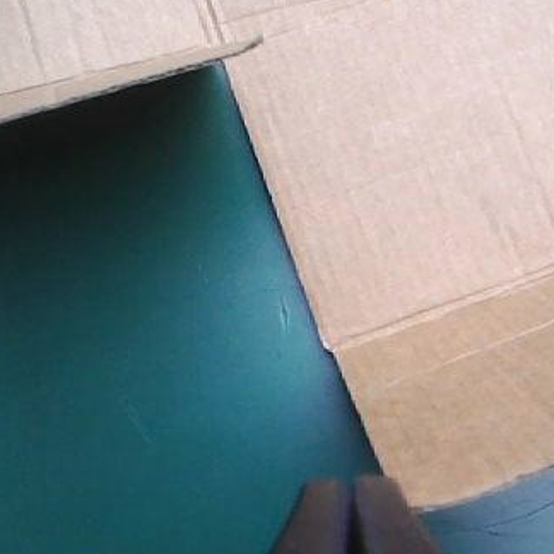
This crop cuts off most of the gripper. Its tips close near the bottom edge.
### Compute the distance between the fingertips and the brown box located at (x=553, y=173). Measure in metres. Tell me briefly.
0.160 meters away.

